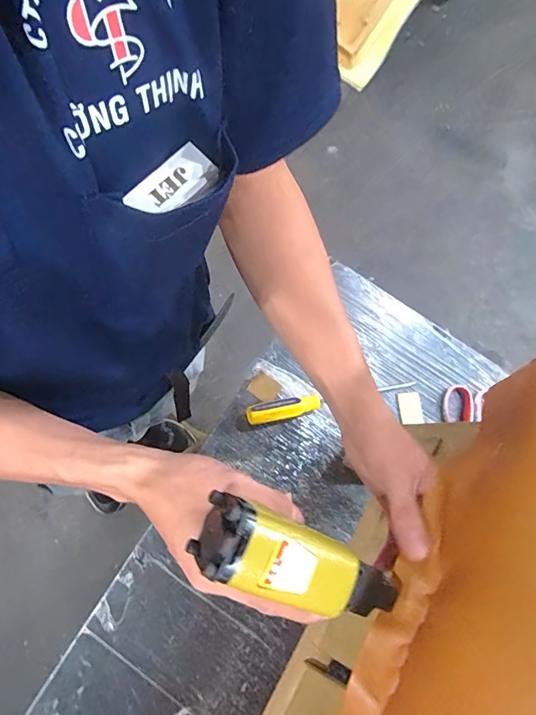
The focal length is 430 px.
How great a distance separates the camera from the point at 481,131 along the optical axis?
1979 millimetres

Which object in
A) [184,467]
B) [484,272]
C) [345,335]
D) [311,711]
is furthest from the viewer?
[484,272]

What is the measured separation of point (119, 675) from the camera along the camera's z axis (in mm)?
526

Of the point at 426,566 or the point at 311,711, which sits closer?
the point at 426,566

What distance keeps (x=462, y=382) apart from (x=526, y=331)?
1.152 meters

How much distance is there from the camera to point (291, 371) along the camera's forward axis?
0.676m

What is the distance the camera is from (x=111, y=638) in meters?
0.533

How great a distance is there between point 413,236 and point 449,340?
108.7 centimetres

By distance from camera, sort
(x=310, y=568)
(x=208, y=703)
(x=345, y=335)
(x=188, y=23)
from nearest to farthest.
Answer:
(x=188, y=23)
(x=310, y=568)
(x=345, y=335)
(x=208, y=703)

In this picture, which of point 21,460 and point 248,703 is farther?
point 248,703

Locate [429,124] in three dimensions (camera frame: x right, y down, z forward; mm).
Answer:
(663, -955, 1876)

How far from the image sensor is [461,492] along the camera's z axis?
0.310 m

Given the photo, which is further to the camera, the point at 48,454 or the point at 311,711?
the point at 311,711

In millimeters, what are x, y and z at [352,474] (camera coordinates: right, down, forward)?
(129, 182, 651)

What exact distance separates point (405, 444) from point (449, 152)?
1.896 meters

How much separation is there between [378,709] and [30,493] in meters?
1.277

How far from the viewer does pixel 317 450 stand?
2.168ft

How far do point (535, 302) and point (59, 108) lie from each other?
194.3 cm

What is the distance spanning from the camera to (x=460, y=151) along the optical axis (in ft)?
6.261

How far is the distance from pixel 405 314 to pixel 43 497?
116.2 centimetres

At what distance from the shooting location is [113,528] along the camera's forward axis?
1207 millimetres

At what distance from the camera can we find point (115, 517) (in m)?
1.216

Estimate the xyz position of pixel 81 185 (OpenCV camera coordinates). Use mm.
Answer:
(-86, -78, 197)
